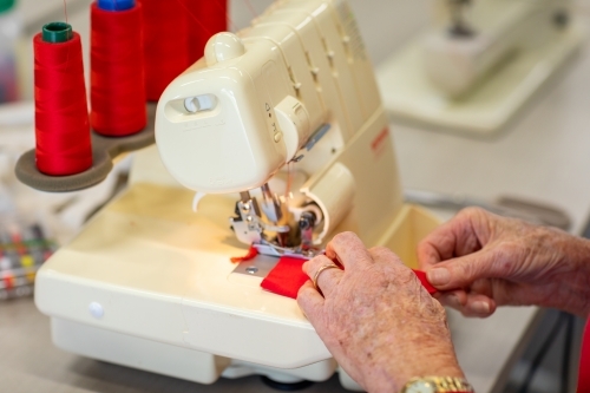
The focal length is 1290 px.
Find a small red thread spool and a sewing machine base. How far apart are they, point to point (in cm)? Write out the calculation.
Small red thread spool: at (60, 103), depth ~ 93.1 cm
Sewing machine base: at (184, 294), depth ~ 94.0 cm
Difference across the image ~ 16.5 cm
Depth difference = 94.0 - 93.1 = 0.9 cm
Straight-line distance = sqrt(difference across the image**2 + depth difference**2) = sqrt(16.5**2 + 0.9**2) = 16.5 cm
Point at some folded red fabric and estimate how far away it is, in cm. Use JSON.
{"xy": [297, 277], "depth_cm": 94.9}
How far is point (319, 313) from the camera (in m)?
0.898
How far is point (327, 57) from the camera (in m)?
1.023
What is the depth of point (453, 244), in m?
1.040
